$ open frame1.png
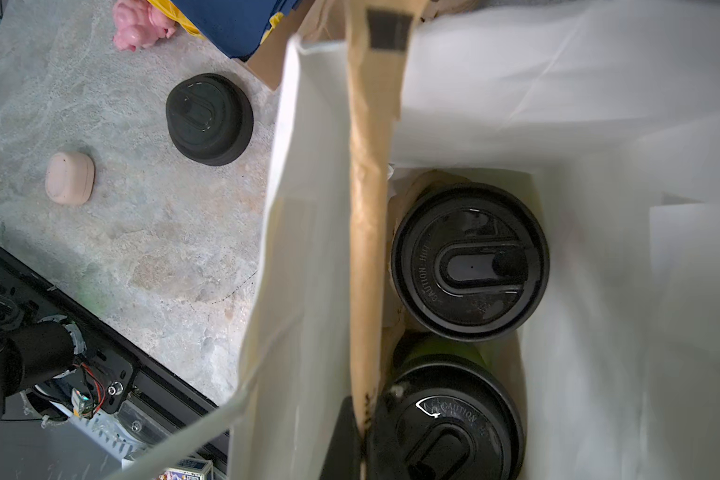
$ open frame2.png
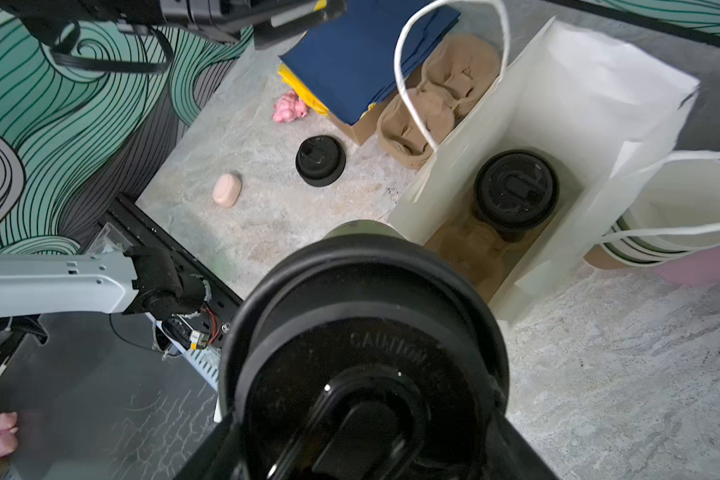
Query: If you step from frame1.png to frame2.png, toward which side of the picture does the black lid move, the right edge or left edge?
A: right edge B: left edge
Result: A
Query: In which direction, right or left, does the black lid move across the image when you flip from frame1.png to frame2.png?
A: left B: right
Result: B
